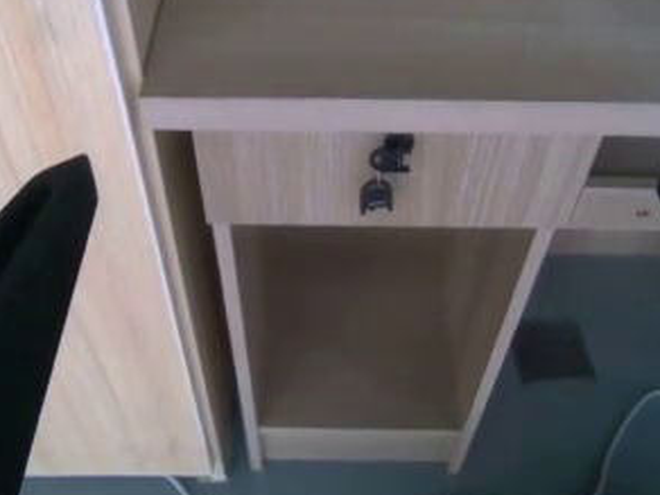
1. how far away is the keyed drawer @ column 383, row 179 from the camera in this shot
(in inches)
It's 21.1 inches away.
2. Which is at a greater distance from the camera, the spot at column 652, row 25 or the spot at column 380, row 231?
The spot at column 380, row 231 is the farther one.
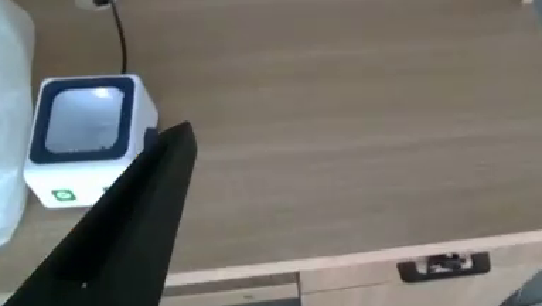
3. how far away is the scanner @ column 85, row 133 from the camera in this shot
(in inches)
It's 17.6 inches away.
4. Which is at a greater distance from the camera, the spot at column 106, row 88 or the spot at column 351, row 26?
The spot at column 351, row 26 is the farther one.
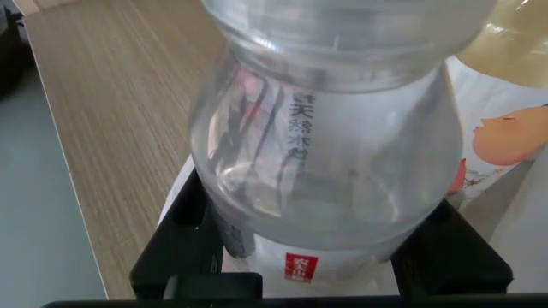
5. how far away is the spot at column 51, row 74 from the camera in this shot
(in inches)
It's 12.4 inches away.
6. Which is at a greater distance from the camera, the spot at column 509, row 48 or the spot at column 137, row 30?
The spot at column 137, row 30 is the farther one.
